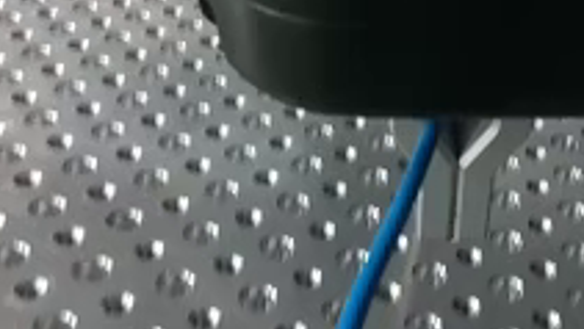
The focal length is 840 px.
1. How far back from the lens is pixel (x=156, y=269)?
approx. 20.8 centimeters
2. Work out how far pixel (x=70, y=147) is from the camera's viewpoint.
approx. 25.0 centimeters
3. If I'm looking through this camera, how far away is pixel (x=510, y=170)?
approx. 25.8 centimeters
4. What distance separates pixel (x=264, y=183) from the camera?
approx. 24.7 centimeters
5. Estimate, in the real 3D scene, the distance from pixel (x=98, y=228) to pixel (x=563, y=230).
approx. 12.6 centimeters
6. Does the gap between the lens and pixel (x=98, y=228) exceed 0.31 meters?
no
